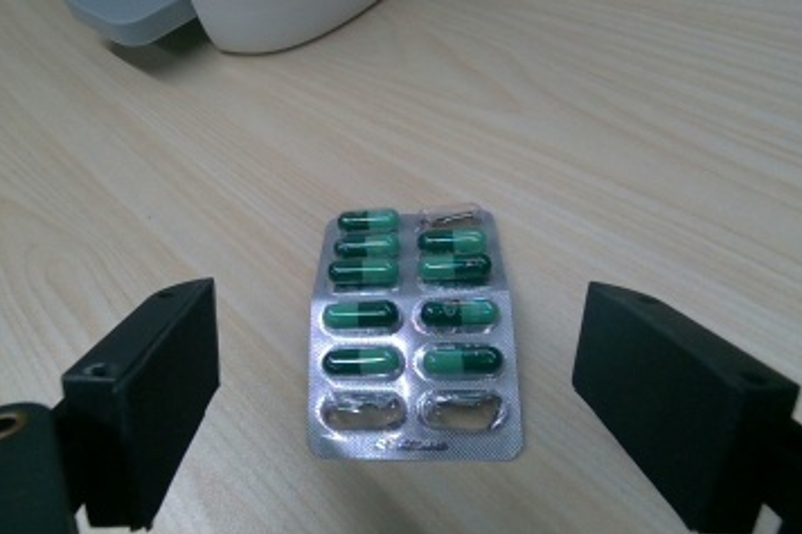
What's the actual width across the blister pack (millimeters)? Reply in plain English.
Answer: The blister pack is approximately 57mm in width.
